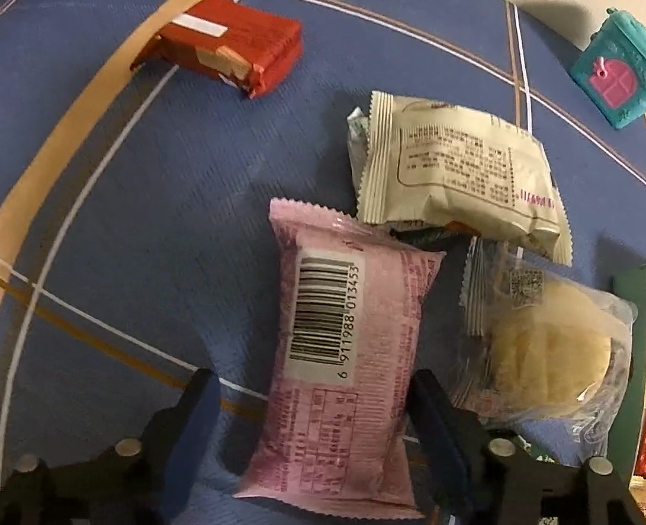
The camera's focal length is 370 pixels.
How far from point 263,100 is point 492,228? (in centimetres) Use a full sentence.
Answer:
Measured point to point, point 492,228 and point 263,100 are 12 cm apart.
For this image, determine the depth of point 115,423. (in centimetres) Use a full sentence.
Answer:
In this image, the depth of point 115,423 is roughly 11 cm.
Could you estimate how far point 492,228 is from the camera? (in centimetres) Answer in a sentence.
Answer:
The distance from the camera to point 492,228 comes out to 12 cm.
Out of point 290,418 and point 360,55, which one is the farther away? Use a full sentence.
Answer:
In terms of distance to the camera, between point 290,418 and point 360,55 the larger belongs to point 360,55.
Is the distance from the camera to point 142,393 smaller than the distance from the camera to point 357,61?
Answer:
Yes.
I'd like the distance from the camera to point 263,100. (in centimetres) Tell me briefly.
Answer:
Point 263,100 is at a depth of 16 cm.
